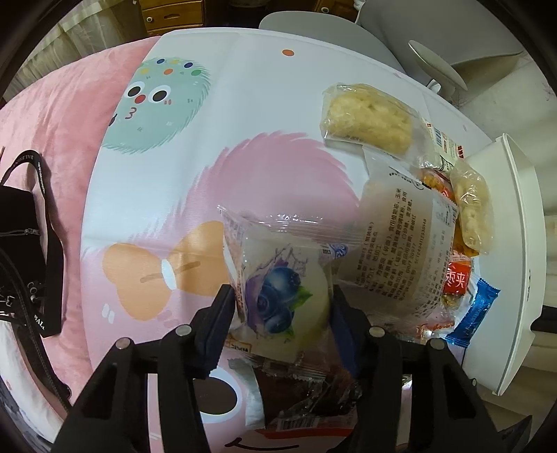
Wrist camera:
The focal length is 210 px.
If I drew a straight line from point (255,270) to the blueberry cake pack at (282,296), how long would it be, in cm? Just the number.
1.7
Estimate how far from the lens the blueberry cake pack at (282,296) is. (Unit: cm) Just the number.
9.4
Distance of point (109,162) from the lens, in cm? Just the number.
12.7
